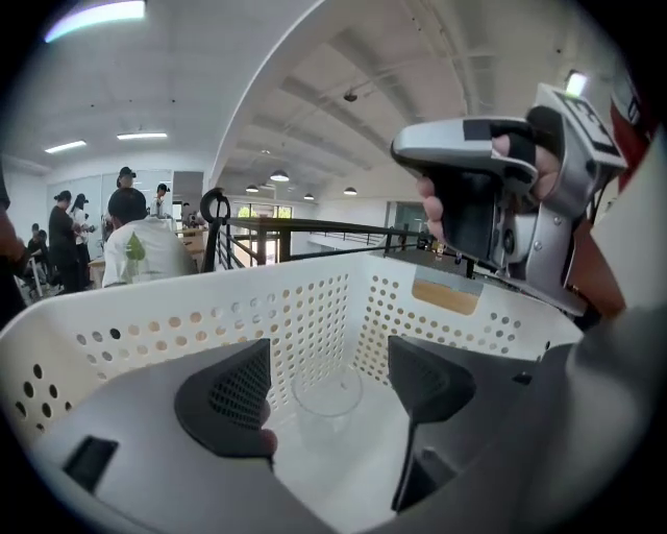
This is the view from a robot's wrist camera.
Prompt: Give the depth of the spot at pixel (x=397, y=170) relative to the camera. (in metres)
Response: 5.42 m

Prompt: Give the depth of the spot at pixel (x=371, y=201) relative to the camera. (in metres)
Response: 6.28 m

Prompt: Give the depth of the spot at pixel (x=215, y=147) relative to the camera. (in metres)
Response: 3.28 m

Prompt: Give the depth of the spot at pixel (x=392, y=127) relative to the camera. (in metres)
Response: 3.22 m

